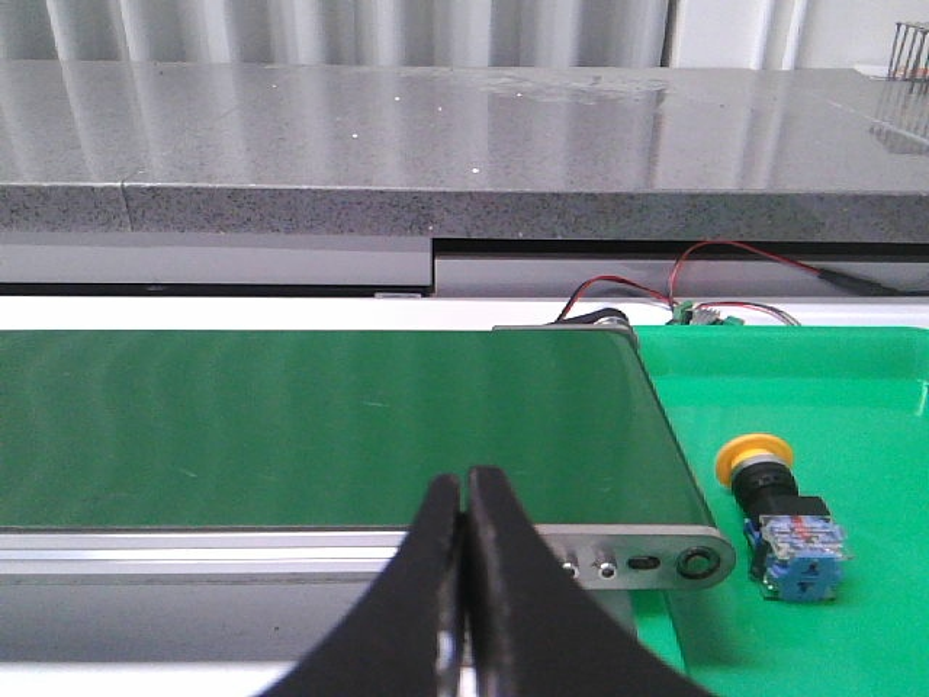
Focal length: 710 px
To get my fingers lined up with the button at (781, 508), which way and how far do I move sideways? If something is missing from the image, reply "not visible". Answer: Right: 14.0 cm.
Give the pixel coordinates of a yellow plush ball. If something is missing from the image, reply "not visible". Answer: not visible
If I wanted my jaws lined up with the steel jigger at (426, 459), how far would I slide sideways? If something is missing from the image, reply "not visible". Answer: not visible
